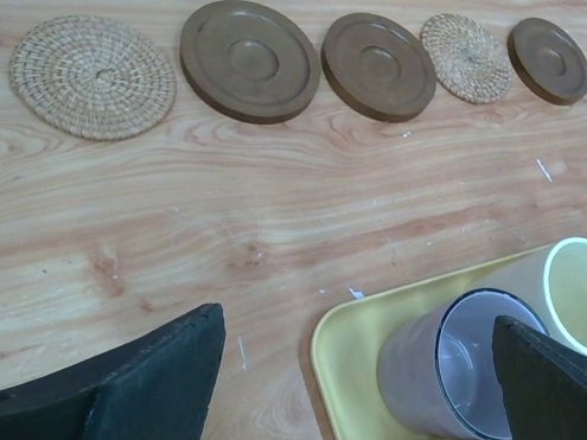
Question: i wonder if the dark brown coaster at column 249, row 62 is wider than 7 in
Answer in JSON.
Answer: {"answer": false}

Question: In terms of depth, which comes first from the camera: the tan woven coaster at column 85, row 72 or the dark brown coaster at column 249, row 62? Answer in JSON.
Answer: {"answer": "tan woven coaster"}

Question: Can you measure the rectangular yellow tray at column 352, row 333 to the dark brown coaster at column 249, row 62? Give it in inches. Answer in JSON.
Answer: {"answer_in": 8.9}

